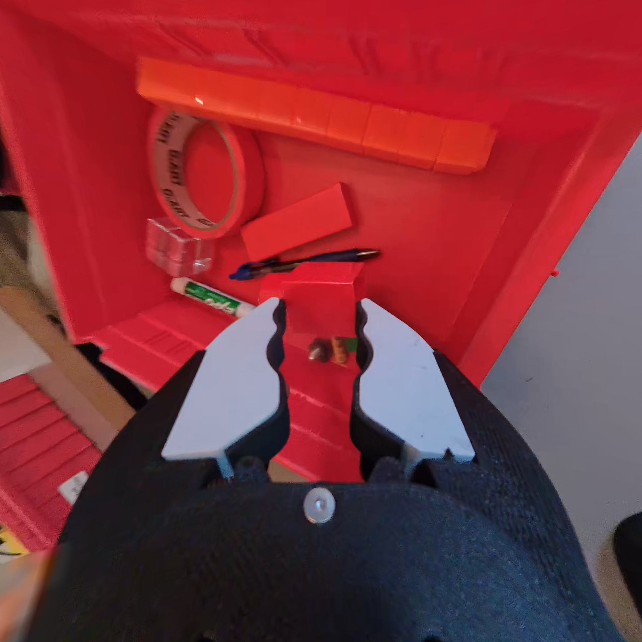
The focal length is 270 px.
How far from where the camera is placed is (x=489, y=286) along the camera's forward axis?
0.150 meters

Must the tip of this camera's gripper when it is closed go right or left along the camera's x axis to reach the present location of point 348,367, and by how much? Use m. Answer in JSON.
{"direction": "right", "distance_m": 0.025}

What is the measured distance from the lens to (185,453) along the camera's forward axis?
0.062 metres

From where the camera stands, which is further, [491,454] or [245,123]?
[245,123]

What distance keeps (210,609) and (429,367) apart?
75mm

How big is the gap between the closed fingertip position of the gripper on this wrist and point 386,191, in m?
0.095

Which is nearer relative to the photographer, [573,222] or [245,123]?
[573,222]

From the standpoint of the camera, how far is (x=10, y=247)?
1888mm

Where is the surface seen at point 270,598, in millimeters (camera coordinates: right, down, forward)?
(-7, 41, 40)

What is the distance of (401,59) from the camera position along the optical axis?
0.335ft

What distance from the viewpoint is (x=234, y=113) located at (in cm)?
15.8

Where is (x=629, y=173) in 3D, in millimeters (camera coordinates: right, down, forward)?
(154, -74, 135)

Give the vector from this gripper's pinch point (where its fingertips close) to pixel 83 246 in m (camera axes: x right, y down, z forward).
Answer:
(-0.179, -0.047, 0.059)

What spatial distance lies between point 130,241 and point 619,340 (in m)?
0.357

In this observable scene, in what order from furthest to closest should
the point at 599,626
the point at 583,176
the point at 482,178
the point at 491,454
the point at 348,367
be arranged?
the point at 348,367 → the point at 482,178 → the point at 583,176 → the point at 491,454 → the point at 599,626

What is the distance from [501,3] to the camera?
6.9 cm

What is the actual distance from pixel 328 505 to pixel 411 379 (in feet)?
0.144

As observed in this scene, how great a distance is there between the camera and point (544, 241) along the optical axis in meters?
0.118

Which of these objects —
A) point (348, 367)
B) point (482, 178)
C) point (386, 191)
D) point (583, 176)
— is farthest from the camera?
point (348, 367)

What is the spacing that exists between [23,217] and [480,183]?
255.0cm

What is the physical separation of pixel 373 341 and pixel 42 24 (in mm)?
242

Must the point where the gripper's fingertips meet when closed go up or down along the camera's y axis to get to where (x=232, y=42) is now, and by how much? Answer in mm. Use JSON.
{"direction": "up", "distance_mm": 118}

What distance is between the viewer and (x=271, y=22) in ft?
0.333

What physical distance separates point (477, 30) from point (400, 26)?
2.3 centimetres

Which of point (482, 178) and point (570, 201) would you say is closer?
point (570, 201)

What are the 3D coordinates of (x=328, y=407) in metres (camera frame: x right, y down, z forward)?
(0.006, 0.066, 0.207)

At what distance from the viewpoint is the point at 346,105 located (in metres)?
0.145
